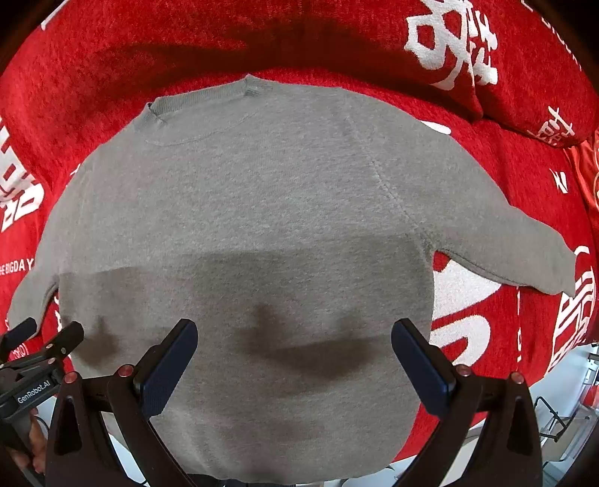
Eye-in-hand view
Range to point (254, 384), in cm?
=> Around 13.8 centimeters.
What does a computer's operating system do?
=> It manages the computer's hardware and lets other programs run.
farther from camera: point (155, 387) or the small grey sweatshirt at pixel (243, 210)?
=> The farther one is the small grey sweatshirt at pixel (243, 210).
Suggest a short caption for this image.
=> Sweatshirt laid out on red fabric
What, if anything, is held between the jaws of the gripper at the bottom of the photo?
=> Nothing is gripped; the jaws are open.
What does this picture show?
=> A grey crew-neck sweatshirt is spread out on a red cloth with white lettering, with dark gripper jaws reaching in from the bottom of the view.
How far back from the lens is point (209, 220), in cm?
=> 15.7 centimeters.
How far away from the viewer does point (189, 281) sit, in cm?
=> Point (189, 281) sits about 14.9 centimeters away.
